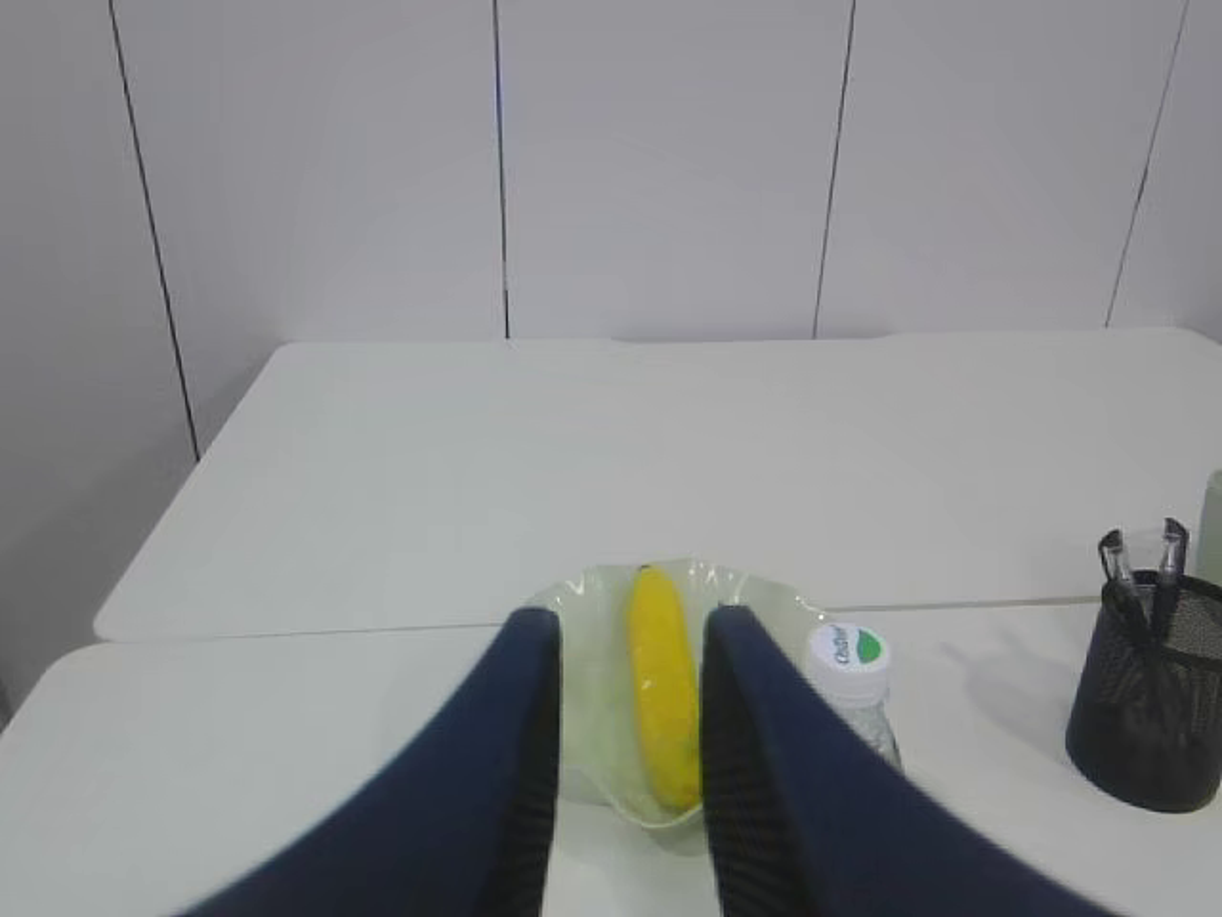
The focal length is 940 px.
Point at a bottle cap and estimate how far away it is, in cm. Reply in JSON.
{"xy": [846, 663], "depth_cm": 34.4}
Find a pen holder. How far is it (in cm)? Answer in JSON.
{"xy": [1142, 736], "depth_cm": 50.6}
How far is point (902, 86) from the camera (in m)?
1.102
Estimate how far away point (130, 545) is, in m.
1.279
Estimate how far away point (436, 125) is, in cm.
107.5
